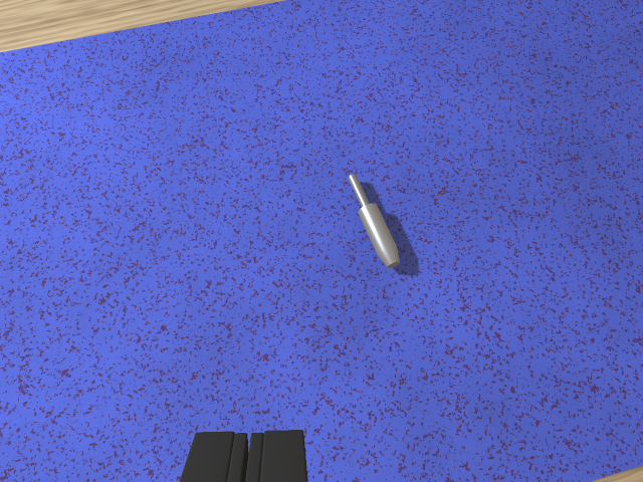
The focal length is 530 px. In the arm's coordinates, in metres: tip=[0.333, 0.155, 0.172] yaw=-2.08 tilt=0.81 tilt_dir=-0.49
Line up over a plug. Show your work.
Plug: pixel (375, 226)
Going straight down, the gripper lands at: (285, 470)
Offset right in the picture ~ 0.039 m
Offset up in the picture ~ 0.095 m
Picture right, in the arm's axes = (cos(yaw), sin(yaw)) = (cos(-2.08), sin(-2.08)) = (-0.487, -0.873)
Picture up, in the arm's axes = (-sin(yaw), cos(yaw)) = (0.873, -0.487)
Move = offset right * picture right + offset up * picture up = 0.039 * (-0.487, -0.873) + 0.095 * (0.873, -0.487) = (0.064, -0.080) m
Goal = tip + move = (0.333, 0.155) + (0.064, -0.080) = (0.397, 0.075) m
Distance to move = sqrt(0.064**2 + (-0.080)**2) = 0.102 m
Lined up before moving (within 0.02 m)? 0.102 >= 0.02, so no
